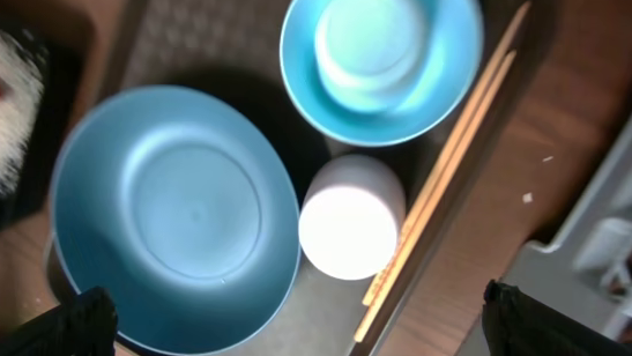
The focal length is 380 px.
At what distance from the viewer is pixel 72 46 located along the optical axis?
312 millimetres

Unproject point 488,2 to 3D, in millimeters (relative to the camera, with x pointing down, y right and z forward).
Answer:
(-118, 116, 260)

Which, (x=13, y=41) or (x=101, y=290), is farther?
(x=13, y=41)

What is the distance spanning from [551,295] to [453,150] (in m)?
0.107

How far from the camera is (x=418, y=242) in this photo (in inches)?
11.23

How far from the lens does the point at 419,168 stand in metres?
0.281

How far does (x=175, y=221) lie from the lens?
31.5cm

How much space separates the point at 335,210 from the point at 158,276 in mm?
201

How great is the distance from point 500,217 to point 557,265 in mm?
50

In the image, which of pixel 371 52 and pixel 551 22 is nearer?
pixel 371 52

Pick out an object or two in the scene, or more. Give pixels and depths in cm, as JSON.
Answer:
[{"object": "wide blue bowl", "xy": [175, 215], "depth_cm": 31.5}]

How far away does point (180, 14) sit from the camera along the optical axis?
0.961ft

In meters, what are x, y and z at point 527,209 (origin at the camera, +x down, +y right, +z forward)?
(0.023, 0.151, 0.277)

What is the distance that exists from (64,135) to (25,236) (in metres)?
0.111

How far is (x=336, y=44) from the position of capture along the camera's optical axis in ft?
0.639

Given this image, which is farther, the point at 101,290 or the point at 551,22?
the point at 551,22

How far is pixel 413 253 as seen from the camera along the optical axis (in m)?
0.287

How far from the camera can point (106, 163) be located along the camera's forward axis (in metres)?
0.305
